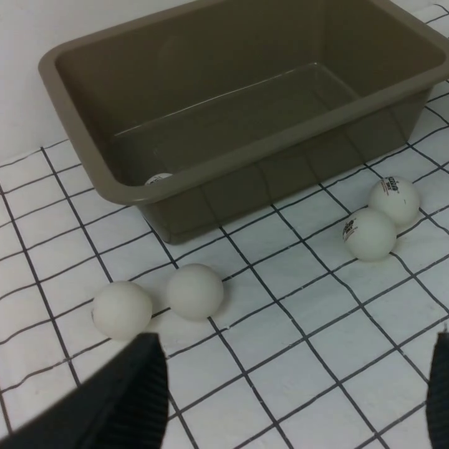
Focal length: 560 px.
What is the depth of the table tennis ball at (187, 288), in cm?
38.3
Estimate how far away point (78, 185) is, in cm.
50.4
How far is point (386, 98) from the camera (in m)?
0.406
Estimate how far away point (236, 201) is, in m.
0.432
